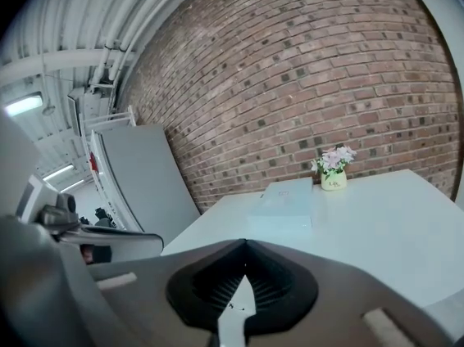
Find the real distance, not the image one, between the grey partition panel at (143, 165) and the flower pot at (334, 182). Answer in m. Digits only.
1.152
